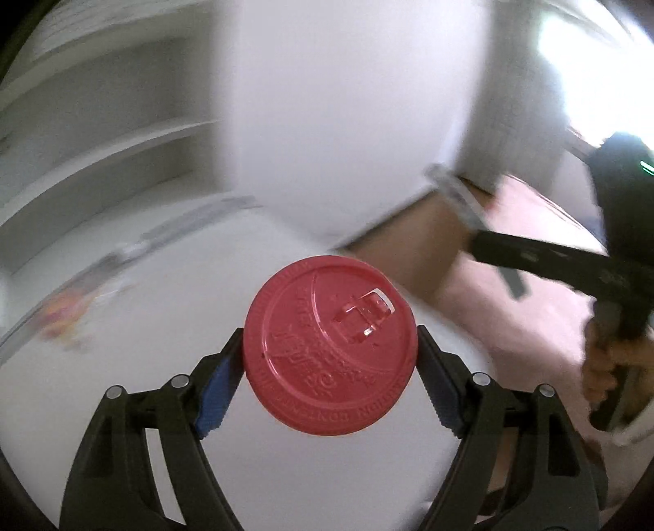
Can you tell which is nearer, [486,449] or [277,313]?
[486,449]

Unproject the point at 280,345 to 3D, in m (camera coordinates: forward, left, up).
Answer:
(0.090, 0.018, -0.029)

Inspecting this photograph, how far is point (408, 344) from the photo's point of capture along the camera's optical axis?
9.6cm

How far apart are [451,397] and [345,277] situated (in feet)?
0.216

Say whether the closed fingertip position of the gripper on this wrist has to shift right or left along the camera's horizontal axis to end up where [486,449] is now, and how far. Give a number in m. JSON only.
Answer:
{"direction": "right", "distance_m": 0.038}

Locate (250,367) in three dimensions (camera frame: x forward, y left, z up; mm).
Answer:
(85, 29, -37)

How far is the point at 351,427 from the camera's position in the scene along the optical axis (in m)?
0.075

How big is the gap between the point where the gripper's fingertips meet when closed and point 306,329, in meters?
0.039

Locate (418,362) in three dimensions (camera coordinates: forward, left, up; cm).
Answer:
(9.8, -3.9, -4.1)

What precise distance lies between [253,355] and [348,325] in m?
0.039

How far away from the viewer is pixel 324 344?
0.301 feet

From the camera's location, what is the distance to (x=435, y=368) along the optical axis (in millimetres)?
83

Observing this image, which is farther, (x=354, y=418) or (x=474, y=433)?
(x=354, y=418)

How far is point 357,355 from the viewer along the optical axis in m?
0.091

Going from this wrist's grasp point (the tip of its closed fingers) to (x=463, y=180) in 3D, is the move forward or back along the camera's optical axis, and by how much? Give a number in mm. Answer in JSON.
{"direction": "forward", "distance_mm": 2309}

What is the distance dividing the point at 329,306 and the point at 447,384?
0.055 m

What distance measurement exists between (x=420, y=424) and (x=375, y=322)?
188mm

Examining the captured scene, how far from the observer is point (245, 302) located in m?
0.260

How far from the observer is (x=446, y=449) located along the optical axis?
0.606 feet

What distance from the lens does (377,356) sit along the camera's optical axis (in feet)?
0.301

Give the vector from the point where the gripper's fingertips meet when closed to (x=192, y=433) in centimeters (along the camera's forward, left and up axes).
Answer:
(-8.2, 3.6, -0.9)

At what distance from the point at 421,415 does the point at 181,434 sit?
0.789 feet

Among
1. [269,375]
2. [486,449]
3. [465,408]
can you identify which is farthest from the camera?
[269,375]

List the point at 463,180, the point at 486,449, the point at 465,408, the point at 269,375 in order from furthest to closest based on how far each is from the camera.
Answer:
the point at 463,180, the point at 269,375, the point at 465,408, the point at 486,449

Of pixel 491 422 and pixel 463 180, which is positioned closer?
pixel 491 422

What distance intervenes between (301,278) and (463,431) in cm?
8.5

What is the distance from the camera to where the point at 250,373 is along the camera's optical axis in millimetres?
85
